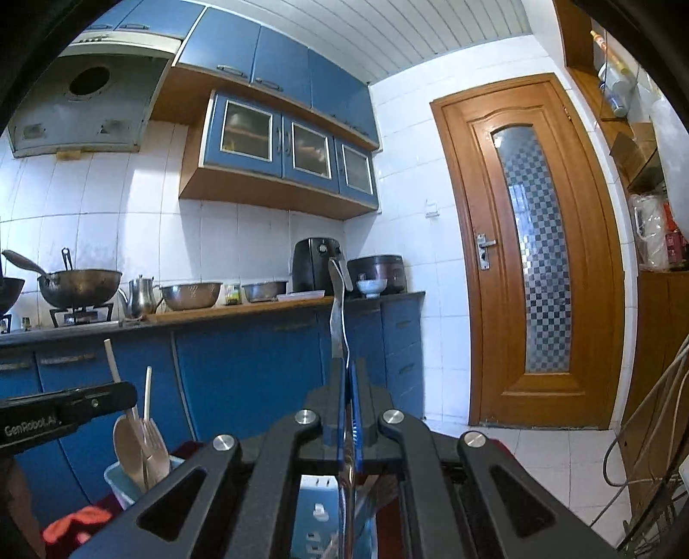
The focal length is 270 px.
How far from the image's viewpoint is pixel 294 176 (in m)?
1.081

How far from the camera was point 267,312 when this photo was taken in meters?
0.731

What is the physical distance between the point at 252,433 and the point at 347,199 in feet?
3.947

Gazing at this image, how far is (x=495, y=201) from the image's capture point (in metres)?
1.134

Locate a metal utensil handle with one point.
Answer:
[338, 310]

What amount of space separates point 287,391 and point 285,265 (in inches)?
31.99

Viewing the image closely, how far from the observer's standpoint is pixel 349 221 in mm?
1757

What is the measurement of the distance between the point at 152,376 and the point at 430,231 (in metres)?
1.422

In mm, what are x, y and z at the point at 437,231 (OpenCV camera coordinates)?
(508, -370, 1371)

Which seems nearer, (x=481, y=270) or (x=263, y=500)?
(x=263, y=500)

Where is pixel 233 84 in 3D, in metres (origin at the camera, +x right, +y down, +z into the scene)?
(-0.476, -0.908, 0.768)

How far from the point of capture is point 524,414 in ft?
3.487

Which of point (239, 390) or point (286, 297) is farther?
point (286, 297)

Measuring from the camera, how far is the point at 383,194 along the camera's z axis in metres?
1.574

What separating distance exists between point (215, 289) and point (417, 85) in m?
1.759

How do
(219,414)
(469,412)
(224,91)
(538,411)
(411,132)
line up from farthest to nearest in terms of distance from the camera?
(411,132) > (469,412) > (538,411) > (224,91) > (219,414)

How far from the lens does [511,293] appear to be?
112.8 centimetres

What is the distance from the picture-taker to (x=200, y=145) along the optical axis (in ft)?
2.525
